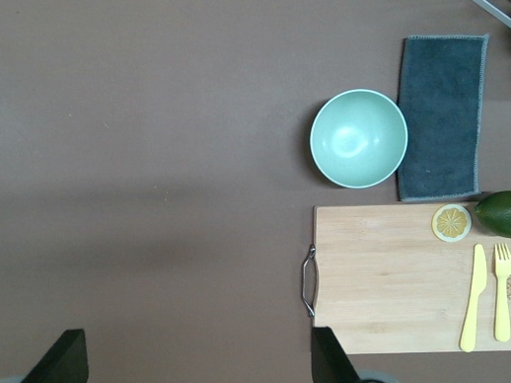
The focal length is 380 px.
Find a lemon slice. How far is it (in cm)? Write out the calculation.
Location: (452, 218)
Edge pixels: (431, 223), (471, 223)
Size in the image = 471 - 431 = 40 px
Physical size ≈ 6.0 cm
Depth = focal length · physical size / size in the image = 380 · 6.0 / 40 = 57.0 cm
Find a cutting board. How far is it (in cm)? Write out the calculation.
Location: (393, 287)
Edge pixels: (421, 204), (421, 351)
Size in the image = 351 - 204 = 147 px
Physical size ≈ 23.5 cm
Depth = focal length · physical size / size in the image = 380 · 23.5 / 147 = 60.7 cm
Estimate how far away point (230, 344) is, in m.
0.608
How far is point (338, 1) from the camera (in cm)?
54.3
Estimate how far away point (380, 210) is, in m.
0.572
